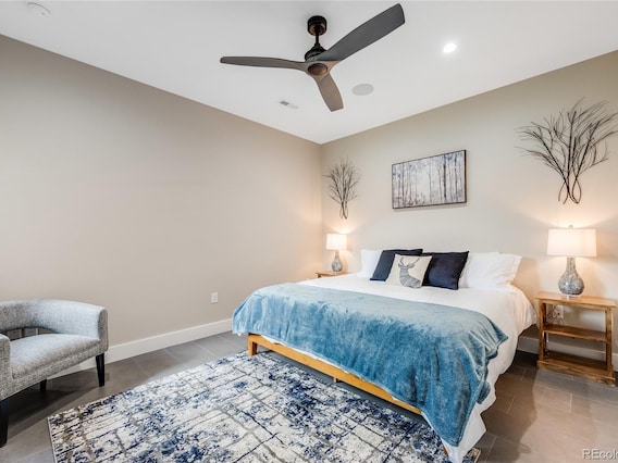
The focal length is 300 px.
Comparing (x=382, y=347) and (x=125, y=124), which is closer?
(x=382, y=347)

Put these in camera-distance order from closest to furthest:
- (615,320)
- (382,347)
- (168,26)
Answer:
(382,347), (168,26), (615,320)

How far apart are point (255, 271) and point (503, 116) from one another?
3.55 metres

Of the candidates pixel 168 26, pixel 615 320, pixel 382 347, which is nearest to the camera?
pixel 382 347

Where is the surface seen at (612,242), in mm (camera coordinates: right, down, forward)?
(2751, 103, 2744)

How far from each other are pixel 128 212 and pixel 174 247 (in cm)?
60

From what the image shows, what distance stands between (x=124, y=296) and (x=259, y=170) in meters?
2.32

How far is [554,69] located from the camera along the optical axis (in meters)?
2.99

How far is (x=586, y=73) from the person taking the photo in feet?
9.37

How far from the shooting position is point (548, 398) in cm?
225

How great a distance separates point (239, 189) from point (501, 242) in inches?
127

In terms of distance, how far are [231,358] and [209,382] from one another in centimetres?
49

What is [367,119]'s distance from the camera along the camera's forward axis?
13.7 ft

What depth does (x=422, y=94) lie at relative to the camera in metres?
3.44

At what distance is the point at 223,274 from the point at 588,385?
370 cm

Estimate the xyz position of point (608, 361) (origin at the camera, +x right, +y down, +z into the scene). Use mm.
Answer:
(2434, 1056, 2454)

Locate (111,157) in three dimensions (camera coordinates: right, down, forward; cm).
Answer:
(-197, -74, 293)

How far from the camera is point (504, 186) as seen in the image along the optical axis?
10.9 ft

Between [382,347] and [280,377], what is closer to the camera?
[382,347]

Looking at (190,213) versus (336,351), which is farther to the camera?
(190,213)

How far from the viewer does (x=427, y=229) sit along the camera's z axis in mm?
3913

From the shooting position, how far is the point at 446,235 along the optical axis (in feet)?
12.3

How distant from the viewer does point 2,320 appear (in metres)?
2.20
